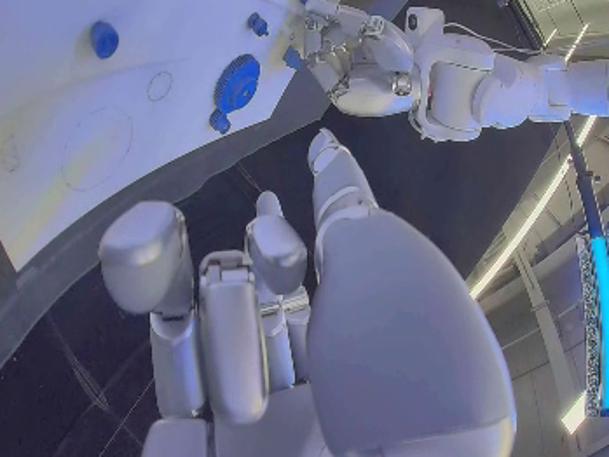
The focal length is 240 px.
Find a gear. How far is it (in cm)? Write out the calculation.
Location: (236, 86)
Endpoints: (223, 112), (252, 56)
Span in pixels = sqrt((252 - 223)^2 + (112 - 56)^2) = 63 px
Physical span ≈ 5.8 cm
Depth = focal length * physical span / span in pixels = 240 * 5.8 / 63 = 22.1 cm
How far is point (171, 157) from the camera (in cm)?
21.7
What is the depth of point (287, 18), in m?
0.218
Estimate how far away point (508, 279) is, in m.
2.597
